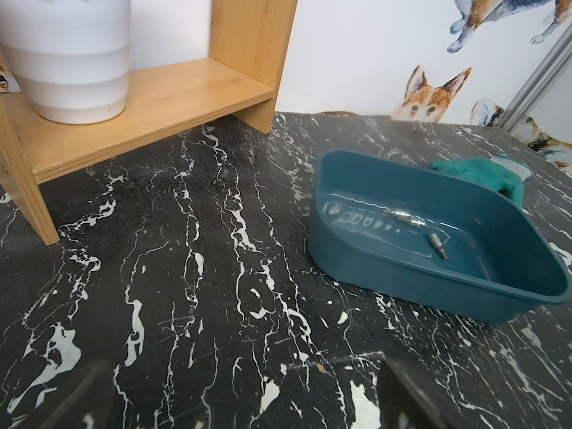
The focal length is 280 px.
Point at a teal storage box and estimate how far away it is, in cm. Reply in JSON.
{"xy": [501, 273], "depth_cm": 32.4}
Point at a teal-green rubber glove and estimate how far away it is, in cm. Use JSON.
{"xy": [481, 171], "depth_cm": 47.7}
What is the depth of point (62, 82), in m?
0.25
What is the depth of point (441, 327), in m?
0.28
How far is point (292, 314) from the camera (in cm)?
26.3
